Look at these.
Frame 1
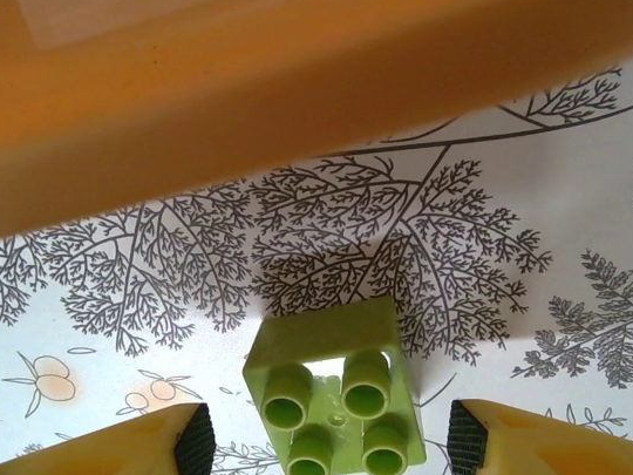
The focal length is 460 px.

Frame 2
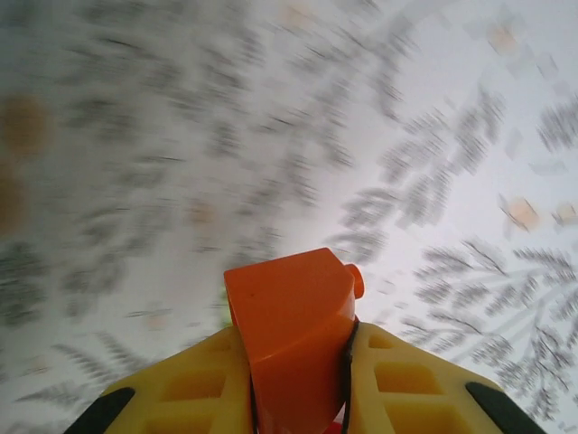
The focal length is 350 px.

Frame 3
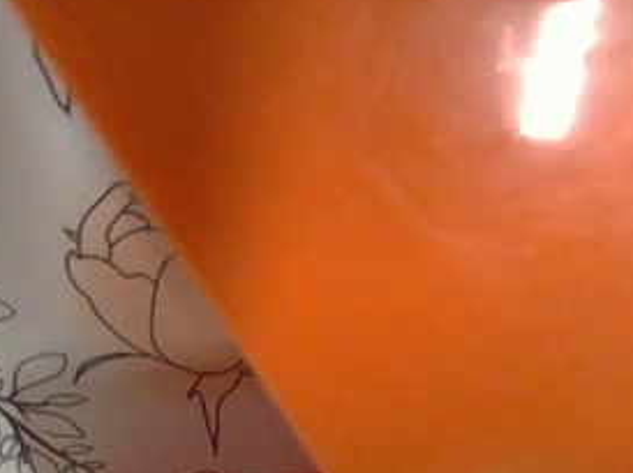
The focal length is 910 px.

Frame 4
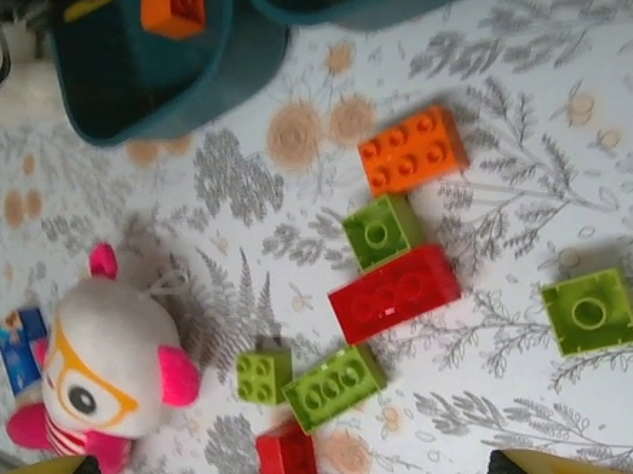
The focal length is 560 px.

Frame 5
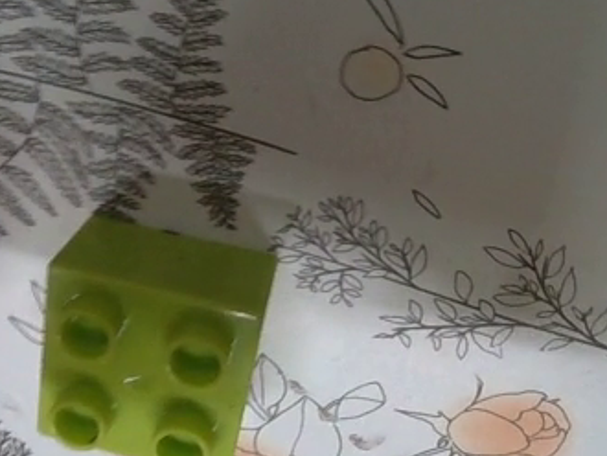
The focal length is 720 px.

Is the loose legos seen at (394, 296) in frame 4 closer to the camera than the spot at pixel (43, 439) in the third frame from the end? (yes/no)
no
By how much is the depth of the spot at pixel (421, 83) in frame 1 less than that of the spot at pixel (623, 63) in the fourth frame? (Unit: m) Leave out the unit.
0.162
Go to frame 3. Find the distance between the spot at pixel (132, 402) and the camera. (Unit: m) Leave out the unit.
0.078
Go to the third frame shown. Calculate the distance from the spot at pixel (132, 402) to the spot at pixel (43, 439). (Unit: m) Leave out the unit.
0.010
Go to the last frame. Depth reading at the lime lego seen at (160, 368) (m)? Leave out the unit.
0.102
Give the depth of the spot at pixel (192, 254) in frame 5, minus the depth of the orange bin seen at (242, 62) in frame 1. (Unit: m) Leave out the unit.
0.026
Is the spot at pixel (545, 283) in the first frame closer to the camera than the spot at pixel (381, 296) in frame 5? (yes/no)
yes
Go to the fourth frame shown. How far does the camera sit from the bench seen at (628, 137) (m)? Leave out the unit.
0.248
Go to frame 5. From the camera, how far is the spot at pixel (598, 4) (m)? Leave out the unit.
0.098
